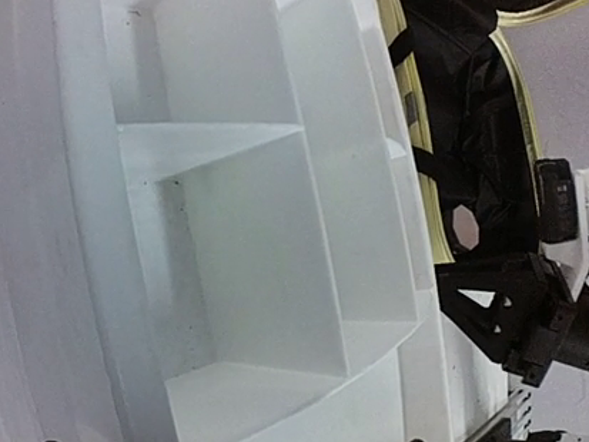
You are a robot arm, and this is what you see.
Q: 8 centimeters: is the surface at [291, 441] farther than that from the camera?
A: yes
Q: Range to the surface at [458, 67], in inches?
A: 29.6 inches
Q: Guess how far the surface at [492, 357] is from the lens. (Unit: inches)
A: 12.5 inches
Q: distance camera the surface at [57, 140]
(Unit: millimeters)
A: 71 millimeters
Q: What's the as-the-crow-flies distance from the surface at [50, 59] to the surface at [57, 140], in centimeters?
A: 1.4 centimeters
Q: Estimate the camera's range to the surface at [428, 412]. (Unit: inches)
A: 8.6 inches
